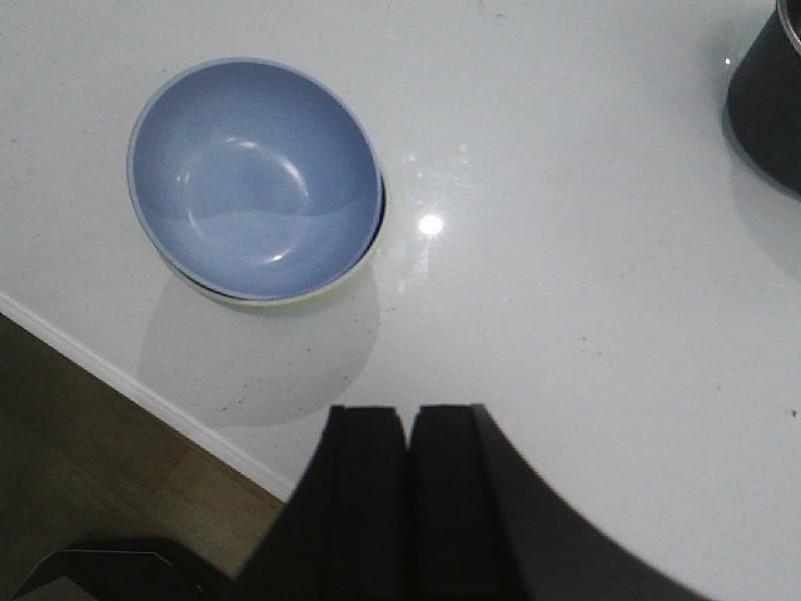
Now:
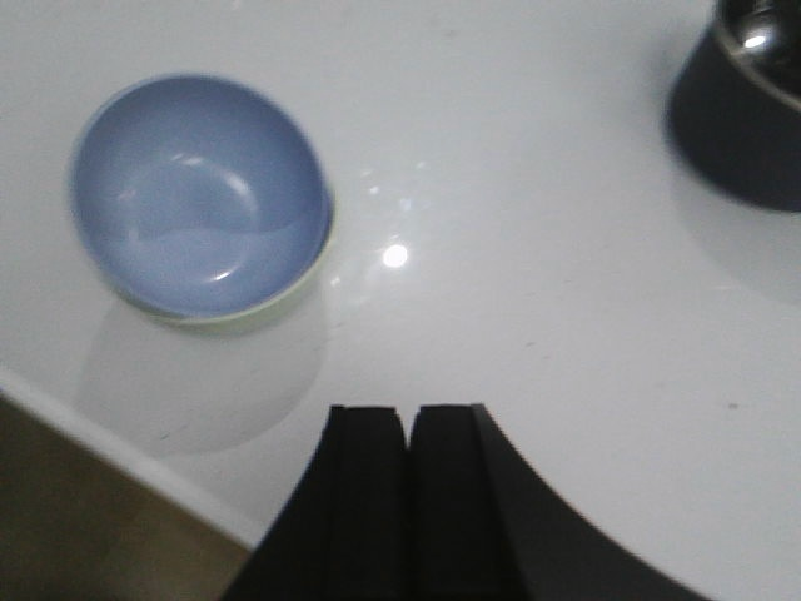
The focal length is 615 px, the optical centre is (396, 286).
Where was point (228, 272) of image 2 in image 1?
[281, 254]
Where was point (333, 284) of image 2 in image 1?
[385, 268]
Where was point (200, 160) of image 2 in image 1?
[254, 144]
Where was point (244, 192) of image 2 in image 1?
[297, 176]
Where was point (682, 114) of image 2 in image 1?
[742, 106]
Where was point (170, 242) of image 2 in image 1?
[225, 223]
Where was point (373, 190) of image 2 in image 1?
[421, 176]
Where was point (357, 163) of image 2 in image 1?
[406, 148]
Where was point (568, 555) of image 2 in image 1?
on the gripper
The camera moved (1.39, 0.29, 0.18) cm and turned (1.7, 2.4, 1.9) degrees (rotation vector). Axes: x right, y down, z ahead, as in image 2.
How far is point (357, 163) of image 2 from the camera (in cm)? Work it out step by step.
Same point in image 1: (406, 148)
Lens distortion: small
With the camera's turn undone = (406, 148) rotated by (-1.7, -2.4, -1.9) degrees = (376, 167)
Disparity in x = 376 - 357 = 19 px
Pixels from centre = 376 - 396 = -20 px
Depth = (focal length * move right - pixels from centre * move ahead) / disparity = (615 * 1.39 - (-20) * 0.18) / 19 = (854.85 - (-3.6)) / 19 = 858.45 / 19 = 45.2 cm
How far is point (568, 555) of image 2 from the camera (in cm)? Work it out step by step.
Same point in image 1: it moves with the camera, so can't triangulate
Depth ≈ 7.6 cm
